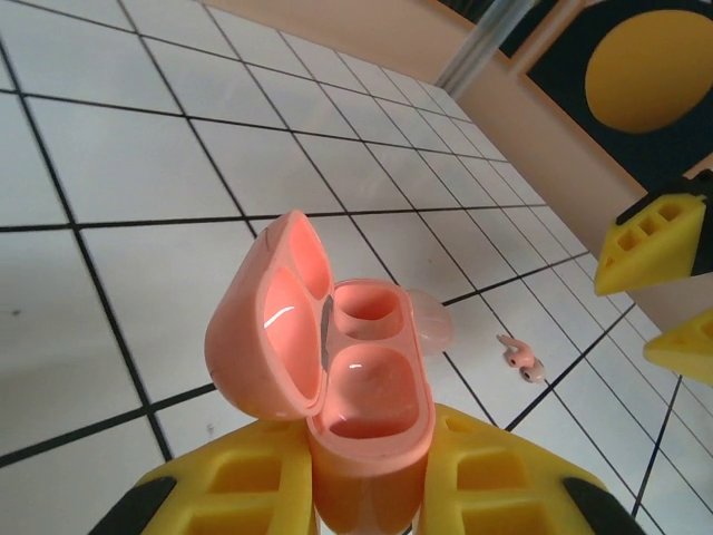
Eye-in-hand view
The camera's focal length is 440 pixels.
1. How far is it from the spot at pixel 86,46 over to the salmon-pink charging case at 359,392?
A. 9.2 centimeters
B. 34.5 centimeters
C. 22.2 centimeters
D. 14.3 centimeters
B
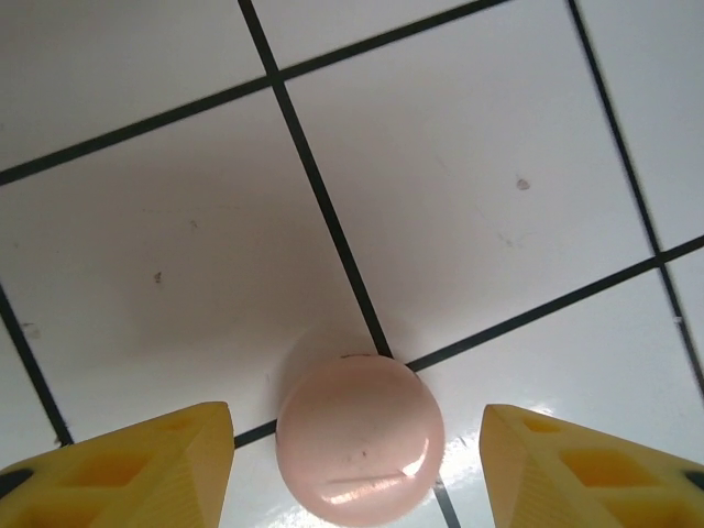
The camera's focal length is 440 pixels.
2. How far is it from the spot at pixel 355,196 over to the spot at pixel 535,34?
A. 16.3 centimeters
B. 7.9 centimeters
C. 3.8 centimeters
B
